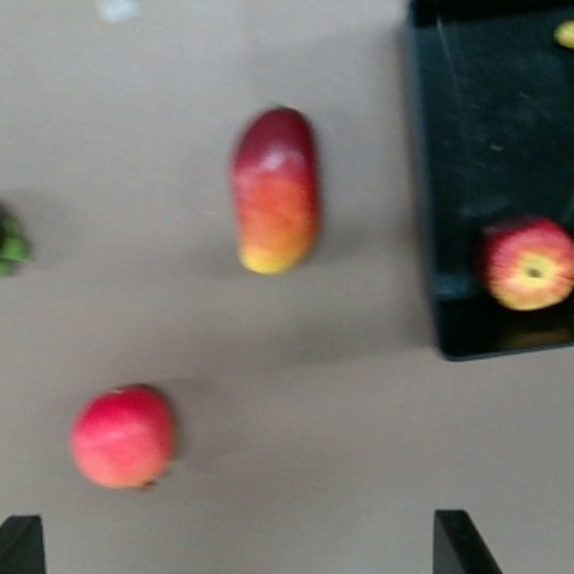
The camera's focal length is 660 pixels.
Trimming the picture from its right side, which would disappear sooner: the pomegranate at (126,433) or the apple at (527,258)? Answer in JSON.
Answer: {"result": "the apple"}
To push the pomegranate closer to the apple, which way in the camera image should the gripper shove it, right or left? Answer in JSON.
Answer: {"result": "right"}
